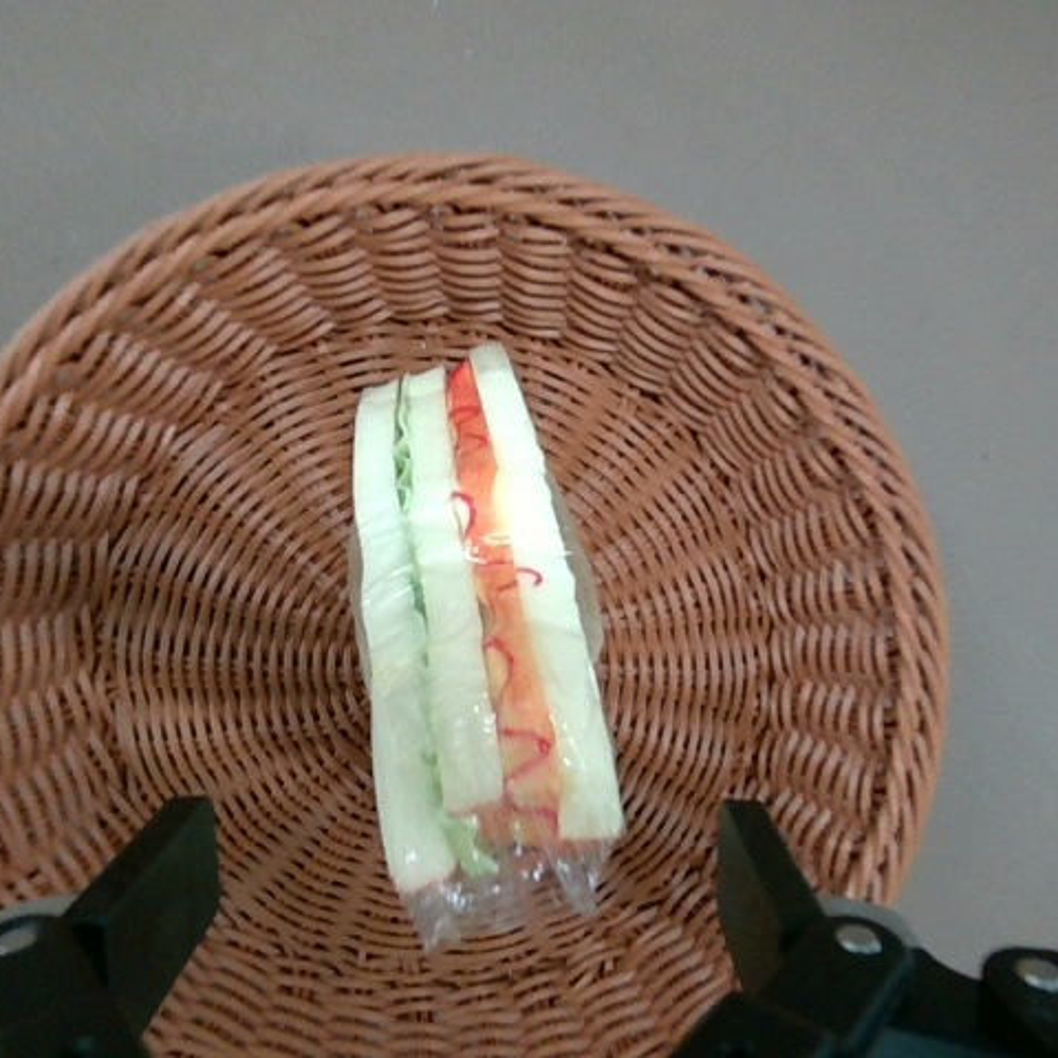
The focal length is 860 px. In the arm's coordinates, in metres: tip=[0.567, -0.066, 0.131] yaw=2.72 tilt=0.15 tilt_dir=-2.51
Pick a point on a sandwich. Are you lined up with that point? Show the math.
Sandwich: pixel (477, 638)
Going straight down, the gripper lands at: (473, 814)
Gap right in the image ≈ 0.001 m
Gap up in the image ≈ 0.031 m
Image right, in the arm's axes = (cos(yaw), sin(yaw)) = (cos(2.72), sin(2.72)) = (-0.912, 0.409)
Image up, in the arm's axes = (-sin(yaw), cos(yaw)) = (-0.409, -0.912)
Move = gap right × image right + gap up × image up = 0.001 × (-0.912, 0.409) + 0.031 × (-0.409, -0.912) = (-0.014, -0.028) m
Target = tip + move = (0.567, -0.066) + (-0.014, -0.028) = (0.553, -0.094) m
Length of the move = √((-0.014)² + (-0.028)²) = 0.031 m
Lined up (within 0.02 m)? 0.031 ≥ 0.02, so no
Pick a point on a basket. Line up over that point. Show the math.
Basket: pixel (69, 576)
Going straight down, the gripper lands at: (473, 814)
Gap right in the image ≈ -0.124 m
Gap up in the image ≈ 0.040 m
Image right, in the arm's axes = (cos(yaw), sin(yaw)) = (cos(2.72), sin(2.72)) = (-0.912, 0.409)
Image up, in the arm's axes = (-sin(yaw), cos(yaw)) = (-0.409, -0.912)
Move = gap right × image right + gap up × image up = -0.124 × (-0.912, 0.409) + 0.040 × (-0.409, -0.912) = (0.097, -0.087) m
Target = tip + move = (0.567, -0.066) + (0.097, -0.087) = (0.664, -0.153) m
Length of the move = √(0.097² + (-0.087)²) = 0.130 m
Lined up to begin with (within 0.02 m)? 0.130 ≥ 0.02, so no
